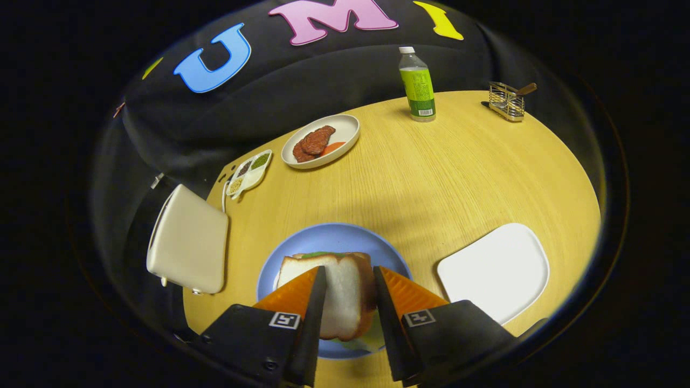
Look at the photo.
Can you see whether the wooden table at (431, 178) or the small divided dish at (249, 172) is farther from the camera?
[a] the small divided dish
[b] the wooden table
[a] the small divided dish
